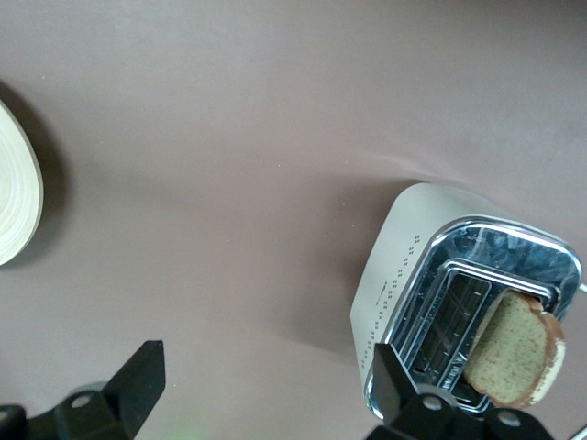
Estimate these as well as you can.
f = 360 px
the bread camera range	32.8 cm
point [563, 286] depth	32.7 cm
